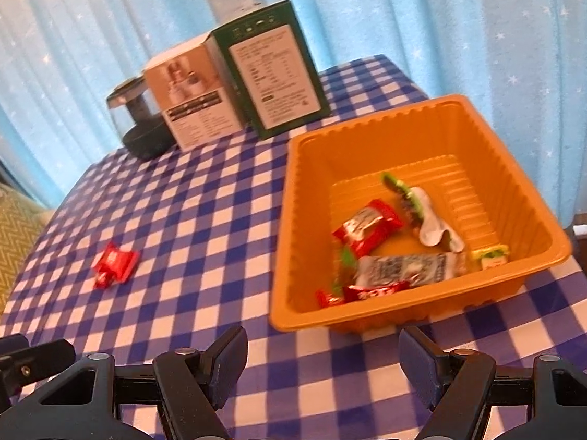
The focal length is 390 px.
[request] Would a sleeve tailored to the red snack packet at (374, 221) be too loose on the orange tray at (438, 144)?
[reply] no
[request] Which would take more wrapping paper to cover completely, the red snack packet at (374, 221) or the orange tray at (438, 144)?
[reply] the orange tray
